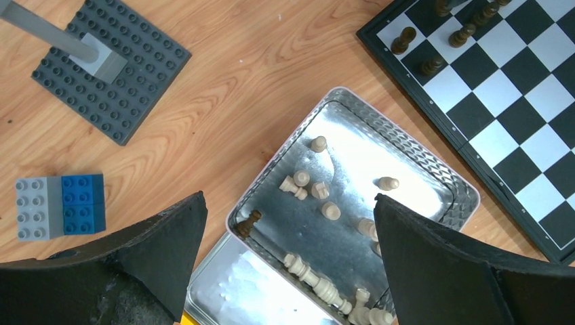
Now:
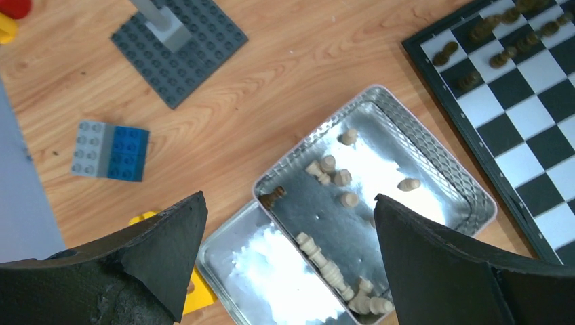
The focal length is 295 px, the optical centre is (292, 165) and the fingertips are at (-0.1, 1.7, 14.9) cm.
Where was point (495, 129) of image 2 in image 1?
[465, 111]
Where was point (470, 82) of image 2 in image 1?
[434, 68]
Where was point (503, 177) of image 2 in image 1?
[480, 159]
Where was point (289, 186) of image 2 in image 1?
[265, 207]
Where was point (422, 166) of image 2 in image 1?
[399, 159]
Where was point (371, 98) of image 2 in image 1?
[335, 98]
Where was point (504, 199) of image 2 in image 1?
[483, 180]
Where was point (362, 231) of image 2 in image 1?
[349, 239]
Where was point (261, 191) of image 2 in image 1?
[237, 219]
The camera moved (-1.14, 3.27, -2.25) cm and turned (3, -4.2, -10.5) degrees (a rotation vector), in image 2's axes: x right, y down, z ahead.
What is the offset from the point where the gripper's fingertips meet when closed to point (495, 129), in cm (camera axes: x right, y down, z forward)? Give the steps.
Same point in image 1: (465, 111)
Lens distortion: small
Corrected for the turn = (465, 111) rotated by (-3, 4.2, 10.5) degrees = (500, 160)
Parallax in y = 160 - 129 = 31 px
Pixels from centre = 160 - 165 = -5 px
Depth = (focal length × move down - pixels from centre × move ahead) / parallax = (295 × 3.27 - (-5) × (-2.25)) / 31 = (964.65 - 11.25) / 31 = 953.4 / 31 = 30.8 cm
Right of the camera ≈ 21.5 cm
Down from the camera ≈ -3.8 cm
Offset = (right, down, depth) - fingertips = (21.5, -3.8, 30.8) - (-0.1, 1.7, 14.9) = (21.6, -5.5, 15.9) cm
Between the fingers? no
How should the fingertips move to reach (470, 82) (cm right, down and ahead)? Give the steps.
Same point in image 1: (434, 68)
Lens distortion: small
Corrected for the turn = (434, 68) rotated by (-3, 4.2, 10.5) degrees = (474, 111)
Parallax in y = 111 - 82 = 29 px
Pixels from centre = 111 - 165 = -54 px
Depth = (focal length × move down - pixels from centre × move ahead) / parallax = (295 × 3.27 - (-54) × (-2.25)) / 29 = (964.65 - 121.5) / 29 = 843.15 / 29 = 29.1 cm
Right of the camera ≈ 17.8 cm
Down from the camera ≈ -8.3 cm
Offset = (right, down, depth) - fingertips = (17.8, -8.3, 29.1) - (-0.1, 1.7, 14.9) = (17.9, -10.0, 14.2) cm
Between the fingers? no
